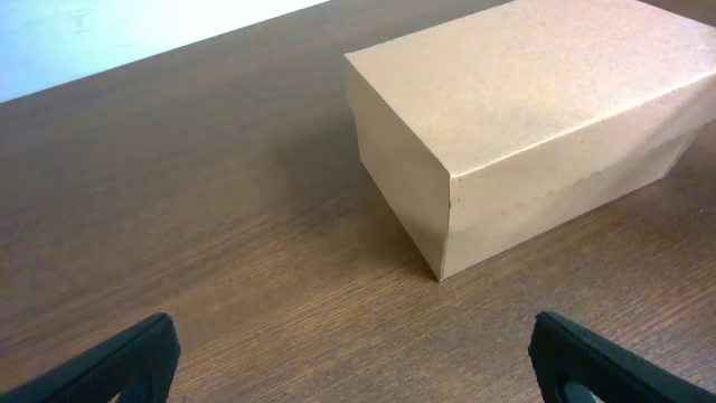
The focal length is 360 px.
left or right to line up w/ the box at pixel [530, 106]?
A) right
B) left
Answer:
A) right
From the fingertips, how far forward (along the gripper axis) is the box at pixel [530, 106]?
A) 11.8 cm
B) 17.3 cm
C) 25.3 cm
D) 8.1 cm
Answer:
A) 11.8 cm
